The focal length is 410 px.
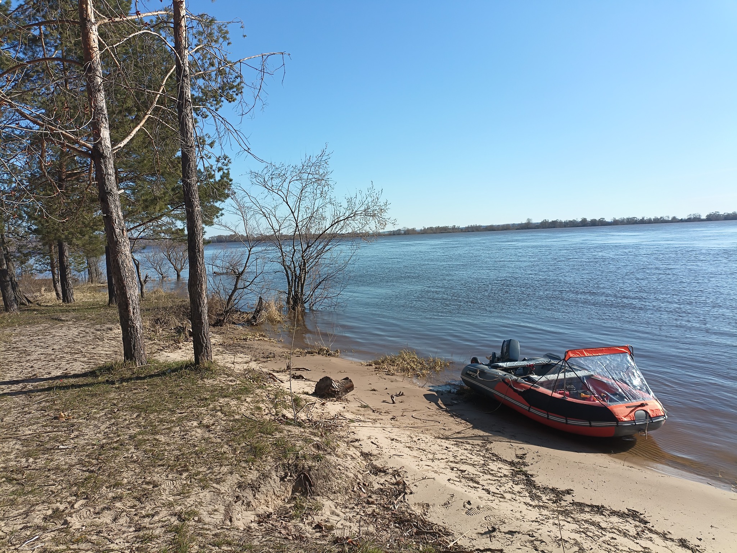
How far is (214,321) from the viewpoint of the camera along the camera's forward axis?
14555mm

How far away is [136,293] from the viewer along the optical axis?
6.85 m

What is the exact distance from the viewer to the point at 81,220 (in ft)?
39.0

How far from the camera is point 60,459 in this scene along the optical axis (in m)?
4.09

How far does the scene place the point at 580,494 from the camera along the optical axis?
513 centimetres

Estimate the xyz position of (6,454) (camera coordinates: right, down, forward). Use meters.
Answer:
(-3.63, 1.79, 4.13)

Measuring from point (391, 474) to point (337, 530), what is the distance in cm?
133

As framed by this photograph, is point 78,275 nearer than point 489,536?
No

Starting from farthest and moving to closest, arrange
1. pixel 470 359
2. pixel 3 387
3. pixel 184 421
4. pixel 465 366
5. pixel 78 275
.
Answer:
1. pixel 78 275
2. pixel 470 359
3. pixel 465 366
4. pixel 3 387
5. pixel 184 421

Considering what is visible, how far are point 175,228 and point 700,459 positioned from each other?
16189mm

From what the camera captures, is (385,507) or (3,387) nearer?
(385,507)

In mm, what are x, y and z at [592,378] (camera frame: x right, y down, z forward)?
(4168, 1898, 7656)

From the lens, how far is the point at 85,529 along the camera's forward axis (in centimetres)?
309

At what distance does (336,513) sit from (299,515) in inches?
13.9

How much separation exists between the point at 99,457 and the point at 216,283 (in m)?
17.4

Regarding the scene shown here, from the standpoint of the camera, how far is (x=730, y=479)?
6008 mm

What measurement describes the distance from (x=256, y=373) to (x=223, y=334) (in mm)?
6149

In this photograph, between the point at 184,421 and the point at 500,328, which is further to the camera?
the point at 500,328

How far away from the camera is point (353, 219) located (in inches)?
647

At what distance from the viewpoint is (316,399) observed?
7.16 metres

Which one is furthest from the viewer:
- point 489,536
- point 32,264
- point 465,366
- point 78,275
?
point 78,275

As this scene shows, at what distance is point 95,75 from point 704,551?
9.24m

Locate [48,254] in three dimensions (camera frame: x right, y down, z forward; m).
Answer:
(-14.57, -0.99, 18.70)
